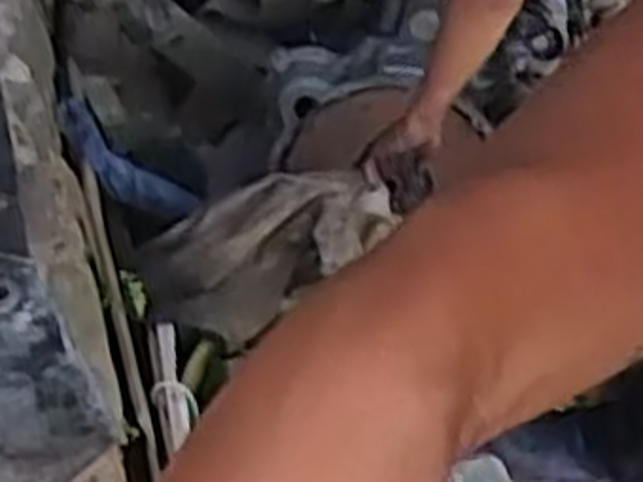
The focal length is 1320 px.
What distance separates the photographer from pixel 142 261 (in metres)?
1.64

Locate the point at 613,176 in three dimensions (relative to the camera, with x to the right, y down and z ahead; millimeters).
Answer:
(66, -15, 298)

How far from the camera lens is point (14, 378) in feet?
3.05

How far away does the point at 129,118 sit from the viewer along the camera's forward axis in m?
2.23

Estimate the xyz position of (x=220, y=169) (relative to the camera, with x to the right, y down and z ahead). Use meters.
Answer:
(-0.181, -0.128, 2.376)

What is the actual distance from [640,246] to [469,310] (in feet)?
0.19

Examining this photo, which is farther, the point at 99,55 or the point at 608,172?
the point at 99,55

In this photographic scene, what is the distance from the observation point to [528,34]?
213.3cm

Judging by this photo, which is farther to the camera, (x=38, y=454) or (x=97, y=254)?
(x=97, y=254)

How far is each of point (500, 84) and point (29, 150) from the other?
2.872ft

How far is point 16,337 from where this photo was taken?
903 millimetres

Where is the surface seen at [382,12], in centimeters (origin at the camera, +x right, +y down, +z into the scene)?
(8.6, -31.7, 184.2)

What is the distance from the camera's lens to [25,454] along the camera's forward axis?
3.241ft

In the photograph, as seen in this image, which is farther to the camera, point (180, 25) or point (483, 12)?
point (180, 25)

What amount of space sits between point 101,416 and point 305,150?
92.2cm

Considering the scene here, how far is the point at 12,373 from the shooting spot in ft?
3.03

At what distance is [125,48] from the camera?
6.904 feet

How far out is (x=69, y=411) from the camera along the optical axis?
38.23 inches

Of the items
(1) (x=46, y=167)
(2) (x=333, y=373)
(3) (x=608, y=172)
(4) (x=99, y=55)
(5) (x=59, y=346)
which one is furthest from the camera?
(4) (x=99, y=55)

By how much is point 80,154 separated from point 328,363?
152.7 cm

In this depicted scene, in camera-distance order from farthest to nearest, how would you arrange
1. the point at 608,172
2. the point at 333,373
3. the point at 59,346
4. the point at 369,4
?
the point at 369,4 → the point at 59,346 → the point at 608,172 → the point at 333,373

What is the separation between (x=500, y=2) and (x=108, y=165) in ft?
1.99

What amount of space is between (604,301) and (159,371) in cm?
134.5
